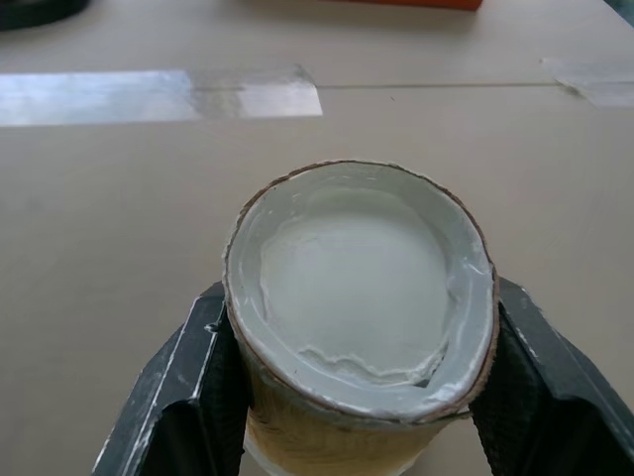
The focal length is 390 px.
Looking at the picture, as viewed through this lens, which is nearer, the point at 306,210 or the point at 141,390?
the point at 141,390

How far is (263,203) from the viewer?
3.03 inches

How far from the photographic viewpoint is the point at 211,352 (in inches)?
2.55

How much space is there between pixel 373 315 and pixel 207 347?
3.0 centimetres

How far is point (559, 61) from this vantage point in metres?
0.277

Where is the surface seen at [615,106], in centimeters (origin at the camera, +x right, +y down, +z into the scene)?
(19.2, -8.3, 24.3)

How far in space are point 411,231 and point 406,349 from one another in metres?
0.025

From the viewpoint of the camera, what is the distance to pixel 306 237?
0.080 m

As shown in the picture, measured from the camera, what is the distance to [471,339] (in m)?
0.066

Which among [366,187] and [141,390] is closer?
[141,390]

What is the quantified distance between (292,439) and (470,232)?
0.053m

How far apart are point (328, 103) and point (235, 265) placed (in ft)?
0.639

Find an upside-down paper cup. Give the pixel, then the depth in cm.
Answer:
[361,297], 7.4 cm

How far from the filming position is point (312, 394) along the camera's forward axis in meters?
0.059

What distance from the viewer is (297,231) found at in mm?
80

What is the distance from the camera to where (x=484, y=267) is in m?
0.072

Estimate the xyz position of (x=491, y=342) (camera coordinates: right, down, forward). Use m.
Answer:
(0.030, 0.017, 0.065)
